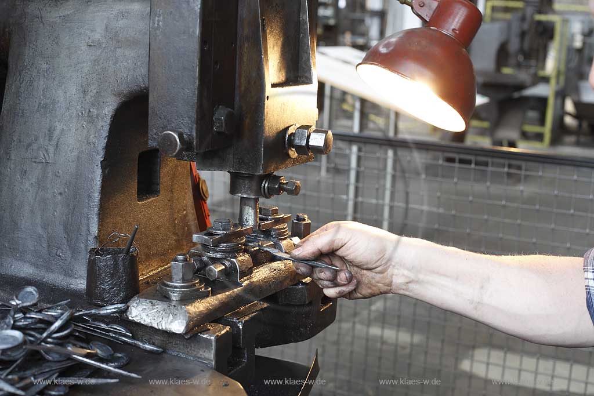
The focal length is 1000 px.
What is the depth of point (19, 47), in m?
1.258
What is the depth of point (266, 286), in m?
1.223
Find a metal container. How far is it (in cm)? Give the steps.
Position in the image: (112, 276)
Opposite edges: (102, 305), (120, 247)
Apparent size = sqrt((120 - 102)**2 + (305 - 247)**2) = 61 px
Real size ~ 7.0 cm
Distance from the camera = focal length * real size / apparent size = 1000 * 7.0 / 61 = 114.8 cm
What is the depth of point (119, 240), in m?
1.251
